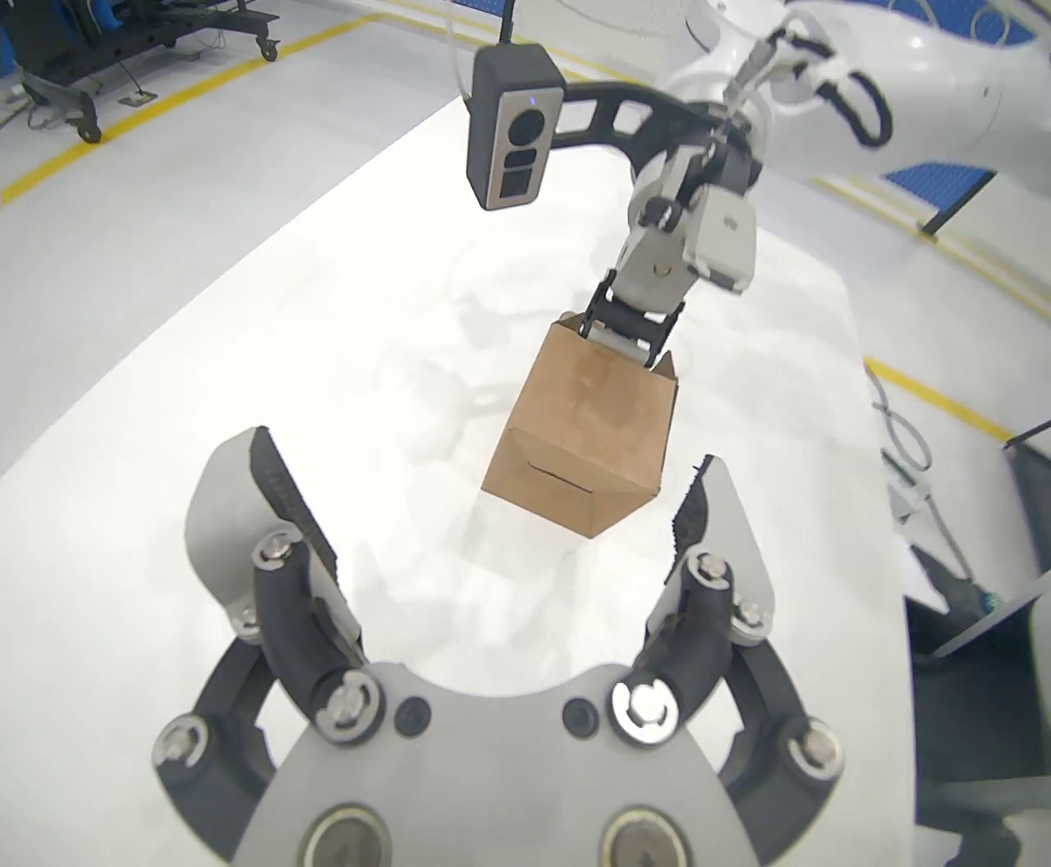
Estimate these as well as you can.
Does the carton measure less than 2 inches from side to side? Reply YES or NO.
NO.

